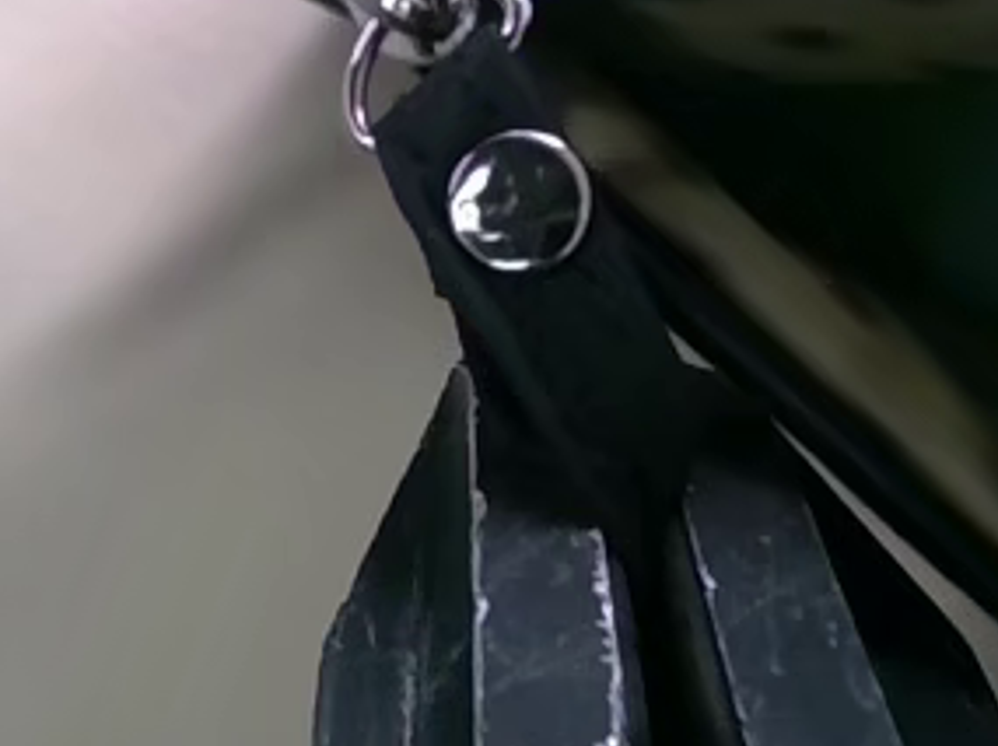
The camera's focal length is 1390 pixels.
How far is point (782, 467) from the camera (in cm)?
7.7
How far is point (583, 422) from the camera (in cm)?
7.4
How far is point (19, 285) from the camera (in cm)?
19.8
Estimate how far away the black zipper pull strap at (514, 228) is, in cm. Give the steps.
Actual size ≈ 3.0 cm
Endpoints: (441, 65), (651, 531)
Size in pixels = √((651 − 441)² + (531 − 65)²) = 511 px
Distance from the camera = focal length × actual size / size in pixels = 1390 × 3.0 / 511 = 8.2 cm
